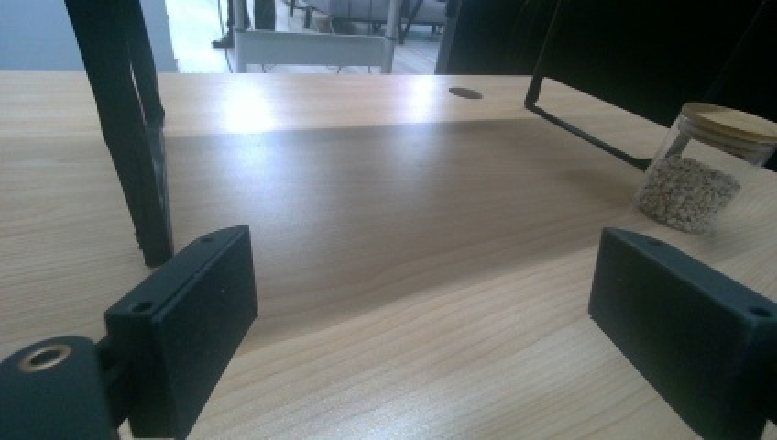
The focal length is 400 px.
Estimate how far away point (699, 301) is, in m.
0.08
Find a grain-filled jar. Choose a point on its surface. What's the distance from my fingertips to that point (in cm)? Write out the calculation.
Where the fingertips would meet: at (422, 246), depth: about 11.4 cm
Grain-filled jar: at (719, 143), depth: about 29.2 cm
Forward = object depth - fingertip depth = 29.2 - 11.4 = 17.8 cm
Right of the fingertips: about 23.5 cm
Down from the fingertips: about -6.4 cm
Straight-line distance = sqrt(forward^2 + right^2 + down^2) = sqrt(17.8^2 + 23.5^2 + (-6.4)^2) = 30.2 cm
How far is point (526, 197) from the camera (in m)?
0.35
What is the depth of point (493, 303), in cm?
23.1
